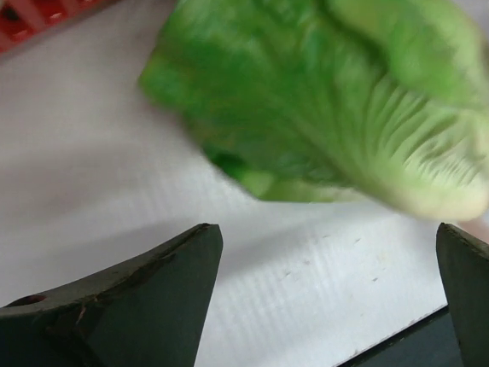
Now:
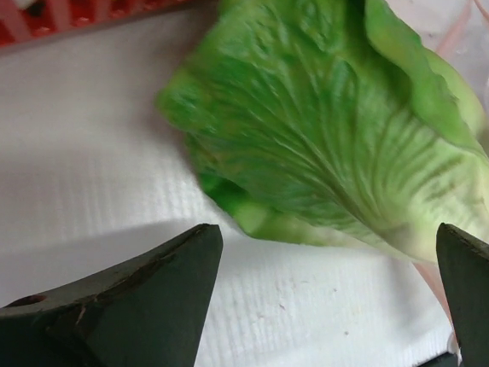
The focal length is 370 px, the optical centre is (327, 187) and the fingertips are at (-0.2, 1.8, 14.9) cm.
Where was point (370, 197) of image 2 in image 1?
[362, 163]
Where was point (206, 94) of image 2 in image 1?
[183, 76]
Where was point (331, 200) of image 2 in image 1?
[327, 166]
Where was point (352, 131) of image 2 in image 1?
[334, 102]
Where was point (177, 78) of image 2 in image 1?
[153, 64]
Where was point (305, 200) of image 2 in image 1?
[302, 167]
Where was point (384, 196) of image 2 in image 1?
[376, 161]
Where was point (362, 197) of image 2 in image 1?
[354, 164]
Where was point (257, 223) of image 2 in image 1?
[265, 186]
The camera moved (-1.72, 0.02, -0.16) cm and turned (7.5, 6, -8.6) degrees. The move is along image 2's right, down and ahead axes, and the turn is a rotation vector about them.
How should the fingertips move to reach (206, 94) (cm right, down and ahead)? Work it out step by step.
Match in image 1: (183, 76)
Lens distortion: small
With the camera's turn undone = (183, 76) rotated by (-7.5, -6, 8.6) degrees = (158, 100)
Disparity in x = 158 - 206 = -48 px
Pixels from centre = 158 - 327 = -169 px
Depth = (focal length * move right - pixels from centre * move ahead) / disparity = (370 * (-1.72) - (-169) * (-0.16)) / (-48) = (-636.4 - 27.04) / (-48) = -663.44 / (-48) = 13.8 cm
Right of the camera = (x - centre x) * depth / focal length = (206 - 327) * 13.8 / 370 = -4.5 cm
Down from the camera = (y - centre y) * depth / focal length = (94 - 187) * 13.8 / 370 = -3.5 cm
Offset = (right, down, depth) - fingertips = (-4.5, -3.5, 13.8) - (-0.2, 1.8, 14.9) = (-4.3, -5.3, -1.1) cm
Between the fingers? no
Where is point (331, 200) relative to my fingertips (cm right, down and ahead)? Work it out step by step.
Match in image 1: (327, 166)
Lens distortion: small
With the camera's turn undone = (327, 166) rotated by (-7.5, -6, 8.6) degrees = (288, 212)
Disparity in x = 288 - 331 = -43 px
Pixels from centre = 288 - 327 = -39 px
Depth = (focal length * move right - pixels from centre * move ahead) / disparity = (370 * (-1.72) - (-39) * (-0.16)) / (-43) = (-636.4 - 6.24) / (-43) = -642.64 / (-43) = 14.9 cm
Right of the camera = (x - centre x) * depth / focal length = (331 - 327) * 14.9 / 370 = 0.2 cm
Down from the camera = (y - centre y) * depth / focal length = (200 - 187) * 14.9 / 370 = 0.5 cm
Offset = (right, down, depth) - fingertips = (0.2, 0.5, 14.9) - (-0.2, 1.8, 14.9) = (0.4, -1.3, 0.0) cm
Between the fingers? maybe
